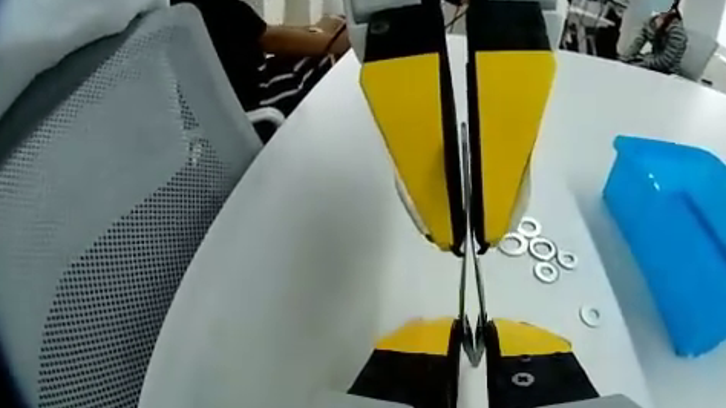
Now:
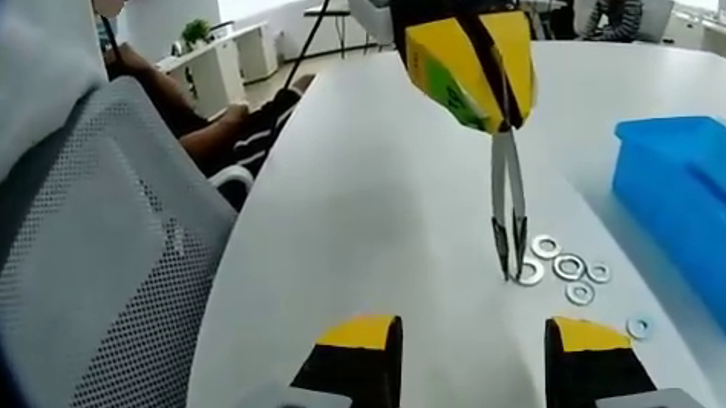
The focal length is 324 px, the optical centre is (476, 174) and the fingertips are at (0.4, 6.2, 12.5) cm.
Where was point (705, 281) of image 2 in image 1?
[664, 292]
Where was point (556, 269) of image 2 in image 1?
[531, 248]
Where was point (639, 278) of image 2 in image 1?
[603, 275]
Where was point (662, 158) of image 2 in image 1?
[653, 178]
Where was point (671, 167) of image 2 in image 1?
[661, 189]
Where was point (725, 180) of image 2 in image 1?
[711, 213]
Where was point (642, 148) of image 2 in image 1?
[636, 163]
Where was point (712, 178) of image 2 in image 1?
[701, 210]
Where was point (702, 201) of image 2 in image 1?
[683, 226]
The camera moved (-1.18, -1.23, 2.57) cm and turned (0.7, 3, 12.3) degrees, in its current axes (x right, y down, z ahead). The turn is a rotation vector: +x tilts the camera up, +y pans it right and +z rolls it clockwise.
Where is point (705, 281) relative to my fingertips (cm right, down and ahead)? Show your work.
In image 1: (664, 292)
Lens distortion: too large to triangulate
Depth by eye ~ 14.4 cm
Right of the camera ~ 13.1 cm
Down from the camera ~ 6.2 cm
From the fingertips = (right, down, depth) - fingertips = (13.1, 6.2, 14.4) - (0.4, 6.2, 12.5) = (12.7, 0.0, 1.9) cm
Between the fingers? no
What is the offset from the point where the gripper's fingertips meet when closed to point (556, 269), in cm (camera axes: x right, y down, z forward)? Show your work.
In image 1: (531, 248)
Lens distortion: too large to triangulate
Depth by eye ~ 17.5 cm
Right of the camera ~ 4.6 cm
Down from the camera ~ 5.4 cm
From the fingertips = (right, down, depth) - fingertips = (4.6, 5.4, 17.5) - (0.4, 6.2, 12.5) = (4.2, -0.8, 5.0) cm
Between the fingers? no
